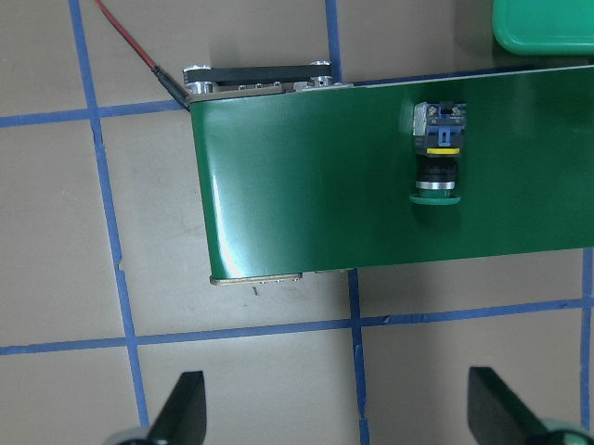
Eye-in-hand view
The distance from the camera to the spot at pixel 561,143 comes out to 14 in.
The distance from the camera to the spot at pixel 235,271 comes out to 14 in.
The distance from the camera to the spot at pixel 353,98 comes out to 14 in.
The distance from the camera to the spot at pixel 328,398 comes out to 18 in.
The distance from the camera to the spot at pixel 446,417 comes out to 19 in.
